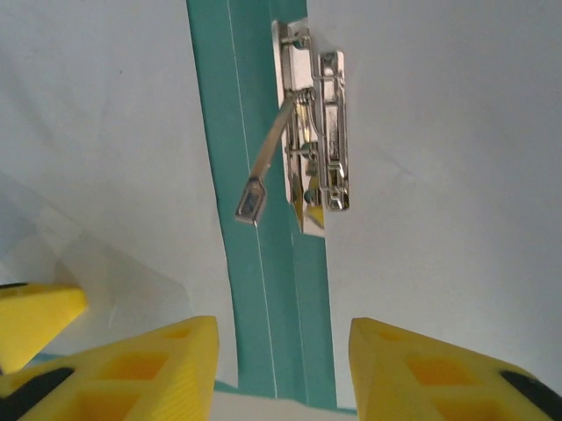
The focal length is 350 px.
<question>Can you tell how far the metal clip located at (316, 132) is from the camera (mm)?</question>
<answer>Roughly 160mm</answer>
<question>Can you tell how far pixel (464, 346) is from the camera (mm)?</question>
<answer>Roughly 168mm</answer>
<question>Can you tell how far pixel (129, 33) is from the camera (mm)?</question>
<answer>Roughly 174mm</answer>
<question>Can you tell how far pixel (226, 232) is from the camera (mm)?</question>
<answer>Roughly 188mm</answer>
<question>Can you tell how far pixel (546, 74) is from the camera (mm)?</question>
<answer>Roughly 132mm</answer>
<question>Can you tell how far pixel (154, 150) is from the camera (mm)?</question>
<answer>Roughly 187mm</answer>
